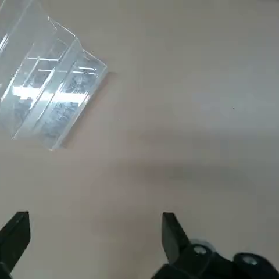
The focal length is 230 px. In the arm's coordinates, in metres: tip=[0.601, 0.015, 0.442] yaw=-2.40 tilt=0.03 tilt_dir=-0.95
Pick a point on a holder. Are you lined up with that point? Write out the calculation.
Holder: at (27, 99)
Going straight down, the gripper lands at: (108, 145)
Error right in the image ≈ -0.165 m
Error up in the image ≈ 0.110 m
Image right, in the arm's axes = (cos(yaw), sin(yaw)) = (cos(-2.40), sin(-2.40)) = (-0.737, -0.675)
Image up, in the arm's axes = (-sin(yaw), cos(yaw)) = (0.675, -0.737)
Move = error right × image right + error up × image up = -0.165 × (-0.737, -0.675) + 0.110 × (0.675, -0.737) = (0.196, 0.030) m
Goal = tip + move = (0.601, 0.015) + (0.196, 0.030) = (0.797, 0.045) m
Distance to move = √(0.196² + 0.030²) = 0.198 m
Lined up (within 0.02 m)? 0.198 ≥ 0.02, so no
